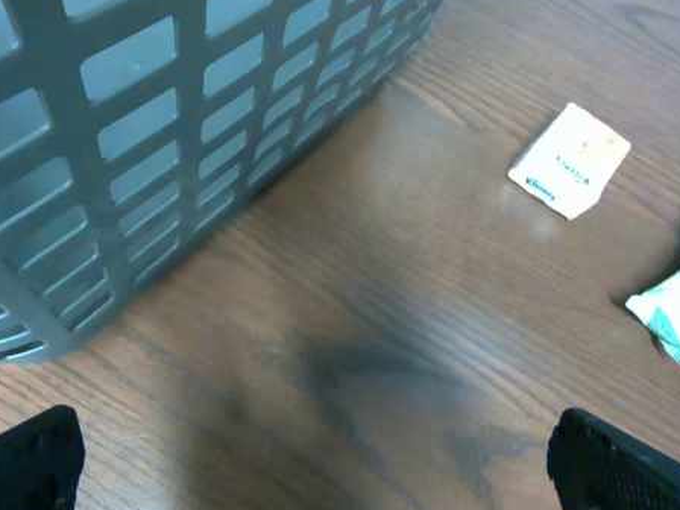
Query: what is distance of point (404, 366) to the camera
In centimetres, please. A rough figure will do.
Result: Its depth is about 27 centimetres.
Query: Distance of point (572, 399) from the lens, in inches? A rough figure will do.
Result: Somewhere near 11 inches.
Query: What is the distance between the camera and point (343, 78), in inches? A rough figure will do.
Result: Maybe 10 inches.
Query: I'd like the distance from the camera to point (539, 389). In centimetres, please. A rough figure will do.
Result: It's roughly 28 centimetres from the lens.
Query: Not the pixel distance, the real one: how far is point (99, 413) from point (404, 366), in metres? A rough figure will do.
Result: Looks like 0.15 metres.
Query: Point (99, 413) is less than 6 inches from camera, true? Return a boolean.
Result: False
